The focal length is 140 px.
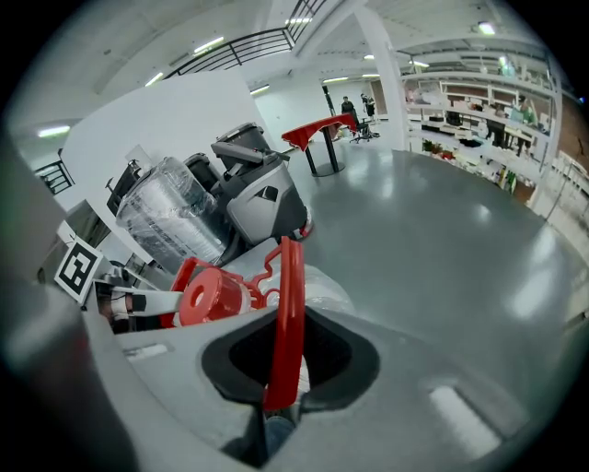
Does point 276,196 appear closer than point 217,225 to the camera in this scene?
Yes

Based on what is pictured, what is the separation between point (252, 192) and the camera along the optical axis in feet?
2.718

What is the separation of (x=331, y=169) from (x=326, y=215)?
1.156 meters

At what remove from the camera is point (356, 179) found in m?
1.580

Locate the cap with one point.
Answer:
[210,296]

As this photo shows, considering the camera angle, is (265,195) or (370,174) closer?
(265,195)

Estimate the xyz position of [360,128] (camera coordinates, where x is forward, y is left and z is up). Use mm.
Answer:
(3416, -1996, 3441)

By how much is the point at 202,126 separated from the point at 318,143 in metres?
3.594

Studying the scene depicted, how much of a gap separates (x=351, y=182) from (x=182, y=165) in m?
1.751

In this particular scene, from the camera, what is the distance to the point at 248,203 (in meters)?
0.869

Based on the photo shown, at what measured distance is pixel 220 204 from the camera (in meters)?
0.872

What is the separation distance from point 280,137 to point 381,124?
15.410ft

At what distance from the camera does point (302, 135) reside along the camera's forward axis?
4.599ft

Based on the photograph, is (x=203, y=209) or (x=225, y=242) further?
(x=225, y=242)

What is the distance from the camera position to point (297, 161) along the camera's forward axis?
3.150 m

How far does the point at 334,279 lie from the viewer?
84.2 centimetres

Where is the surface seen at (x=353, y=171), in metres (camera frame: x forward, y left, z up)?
(1.761, -0.816, 0.967)

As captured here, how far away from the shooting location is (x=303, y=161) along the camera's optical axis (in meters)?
2.970
